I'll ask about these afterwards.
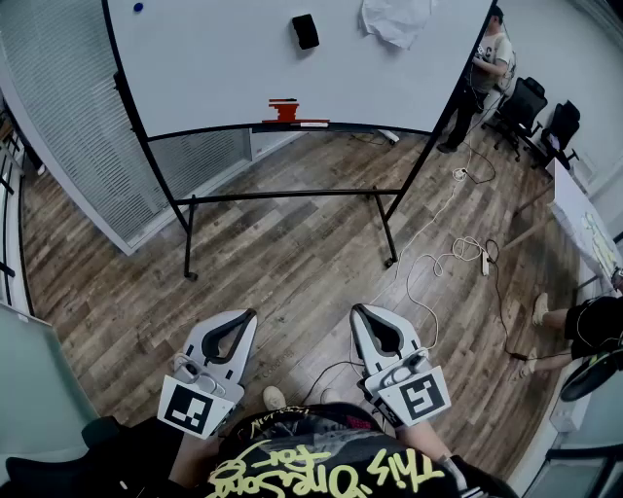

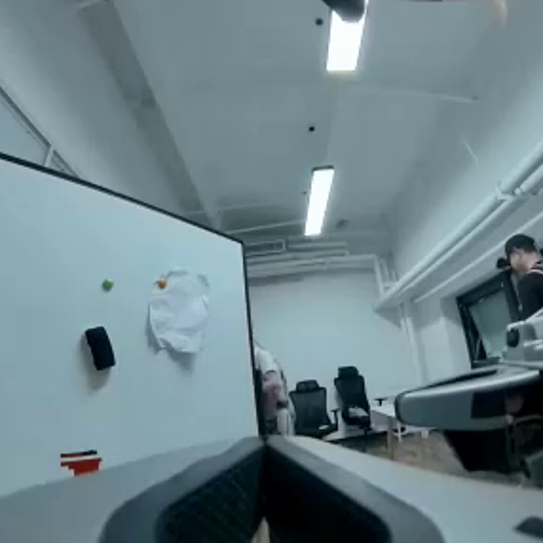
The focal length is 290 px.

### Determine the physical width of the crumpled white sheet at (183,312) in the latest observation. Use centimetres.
18.2 centimetres.

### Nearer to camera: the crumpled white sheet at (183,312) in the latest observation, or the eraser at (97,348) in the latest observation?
The eraser.

